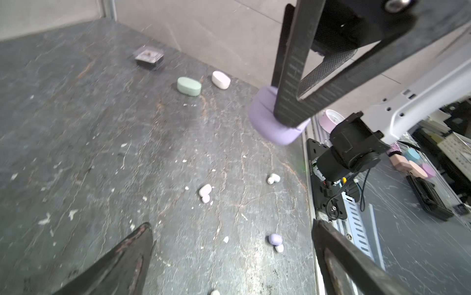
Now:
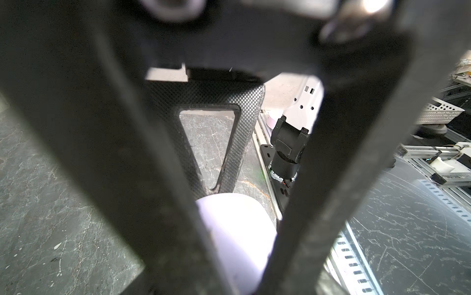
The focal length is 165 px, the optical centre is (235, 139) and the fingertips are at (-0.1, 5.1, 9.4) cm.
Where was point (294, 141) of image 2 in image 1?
[358, 142]
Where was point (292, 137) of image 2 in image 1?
[358, 137]
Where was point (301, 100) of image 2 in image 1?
[391, 102]
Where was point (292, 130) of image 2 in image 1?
[362, 130]
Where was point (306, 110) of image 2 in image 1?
[393, 114]
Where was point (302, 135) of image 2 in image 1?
[374, 138]
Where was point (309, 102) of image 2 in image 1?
[402, 107]
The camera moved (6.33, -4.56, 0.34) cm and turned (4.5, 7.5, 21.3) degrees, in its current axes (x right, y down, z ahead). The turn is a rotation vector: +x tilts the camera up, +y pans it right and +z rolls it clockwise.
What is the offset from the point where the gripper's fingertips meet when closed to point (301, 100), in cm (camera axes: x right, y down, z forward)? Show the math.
Same point in image 1: (391, 102)
Lens distortion: small
Without the rotation = (391, 102) rotated by (-4.5, -7.5, -21.3) degrees = (334, 74)
Shift in x = 334 - 301 = 33 px
Pixels from centre = 334 - 235 = 99 px
Depth = (focal length * move right - pixels from centre * move ahead) / shift = (165 * 6.33 - 99 * 0.34) / 33 = (1044.45 - 33.66) / 33 = 1010.79 / 33 = 30.6 cm
Right of the camera: about 12.2 cm
Down from the camera: about -6.7 cm
From the fingertips = (right, down, depth) - fingertips = (12.2, -6.7, 30.6) - (-0.1, 5.1, 9.4) = (12.3, -11.8, 21.2) cm
Between the fingers? no
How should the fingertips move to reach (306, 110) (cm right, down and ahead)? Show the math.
Same point in image 1: (393, 114)
Lens distortion: small
Without the rotation = (393, 114) rotated by (-4.5, -7.5, -21.3) degrees = (339, 83)
Shift in x = 339 - 306 = 33 px
Pixels from centre = 339 - 235 = 104 px
Depth = (focal length * move right - pixels from centre * move ahead) / shift = (165 * 6.33 - 104 * 0.34) / 33 = (1044.45 - 35.36) / 33 = 1009.09 / 33 = 30.6 cm
Right of the camera: about 13.1 cm
Down from the camera: about -5.2 cm
From the fingertips = (right, down, depth) - fingertips = (13.1, -5.2, 30.6) - (-0.1, 5.1, 9.4) = (13.2, -10.3, 21.2) cm
Between the fingers? no
